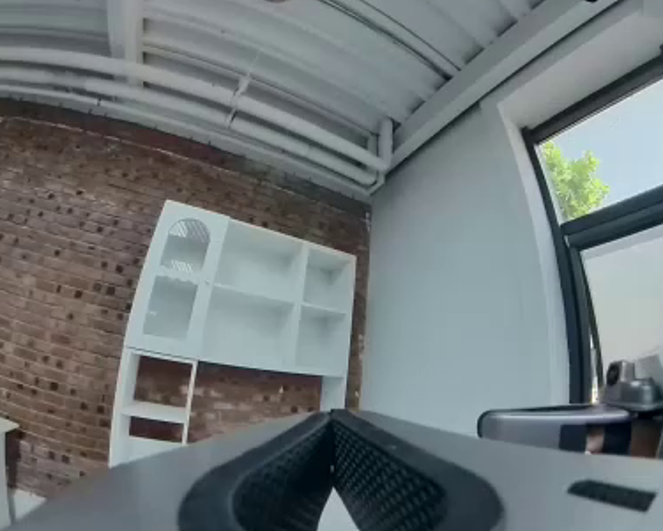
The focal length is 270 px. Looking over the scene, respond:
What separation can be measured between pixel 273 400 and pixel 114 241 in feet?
3.950

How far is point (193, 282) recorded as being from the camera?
3.340 feet

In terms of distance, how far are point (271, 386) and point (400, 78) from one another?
6.319ft

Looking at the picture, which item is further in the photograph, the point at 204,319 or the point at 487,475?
the point at 204,319

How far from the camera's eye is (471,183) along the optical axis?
127.9 cm

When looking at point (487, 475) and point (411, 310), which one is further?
point (411, 310)

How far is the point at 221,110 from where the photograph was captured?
4.495 ft

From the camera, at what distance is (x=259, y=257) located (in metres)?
1.436

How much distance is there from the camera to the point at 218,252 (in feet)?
3.617

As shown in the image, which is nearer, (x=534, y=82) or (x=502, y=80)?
(x=534, y=82)

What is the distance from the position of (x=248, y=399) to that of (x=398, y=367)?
83.7 cm

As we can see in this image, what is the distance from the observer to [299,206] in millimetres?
1752

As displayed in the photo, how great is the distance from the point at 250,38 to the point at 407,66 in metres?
0.915

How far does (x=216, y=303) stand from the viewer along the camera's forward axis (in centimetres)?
126.1

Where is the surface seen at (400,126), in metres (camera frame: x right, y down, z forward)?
(0.471, -0.945, 1.676)

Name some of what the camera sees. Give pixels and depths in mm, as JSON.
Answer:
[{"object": "hutch", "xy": [243, 321], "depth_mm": 1303}]

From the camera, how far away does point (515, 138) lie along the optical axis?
1.126 metres

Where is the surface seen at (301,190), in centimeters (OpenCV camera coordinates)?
(-20.6, -52.1, 179.8)
